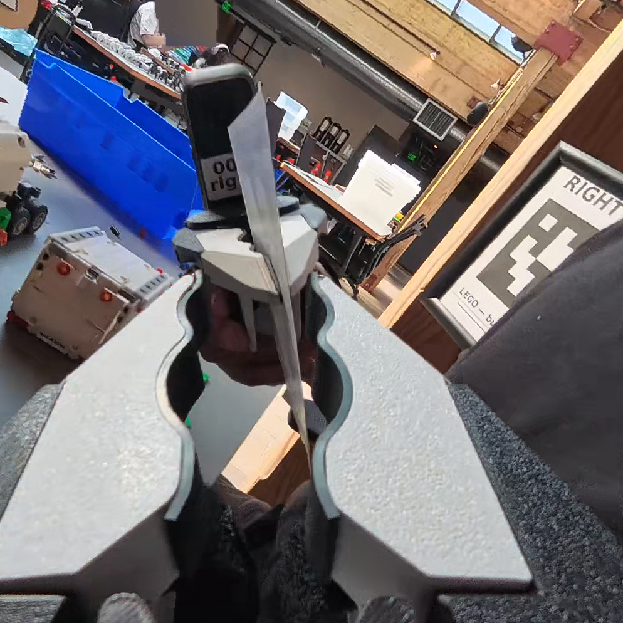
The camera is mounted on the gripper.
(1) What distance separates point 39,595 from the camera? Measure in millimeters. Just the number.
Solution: 57
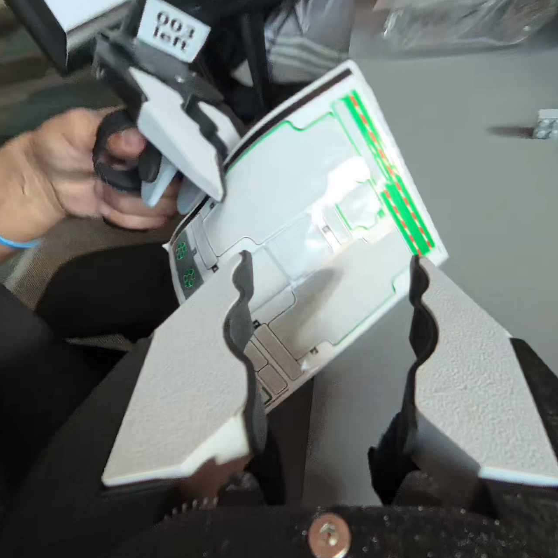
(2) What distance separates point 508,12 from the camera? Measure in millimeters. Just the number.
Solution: 306
